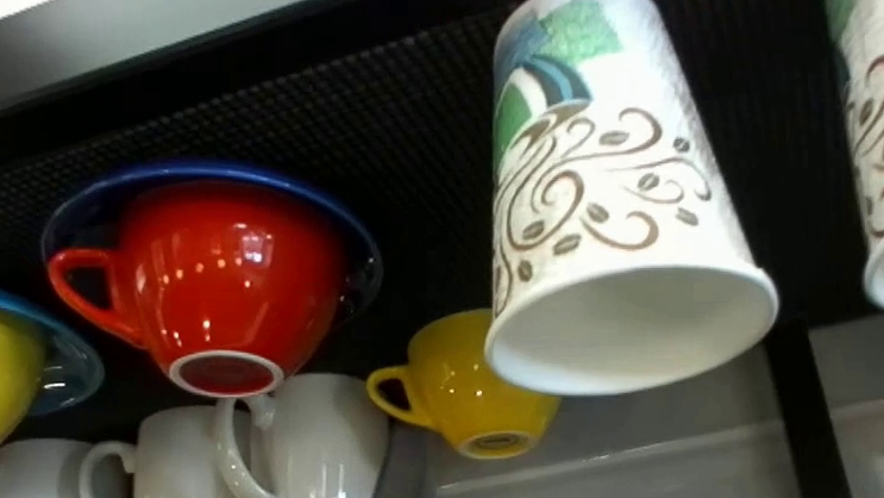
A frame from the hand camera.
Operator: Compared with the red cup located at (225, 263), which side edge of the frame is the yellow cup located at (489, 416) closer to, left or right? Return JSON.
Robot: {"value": "right"}
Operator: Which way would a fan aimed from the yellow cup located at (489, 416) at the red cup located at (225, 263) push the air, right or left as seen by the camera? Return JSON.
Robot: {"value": "left"}
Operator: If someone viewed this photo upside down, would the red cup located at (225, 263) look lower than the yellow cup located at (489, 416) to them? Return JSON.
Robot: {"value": "yes"}
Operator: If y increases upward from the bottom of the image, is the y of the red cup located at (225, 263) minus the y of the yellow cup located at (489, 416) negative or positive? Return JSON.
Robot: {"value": "positive"}
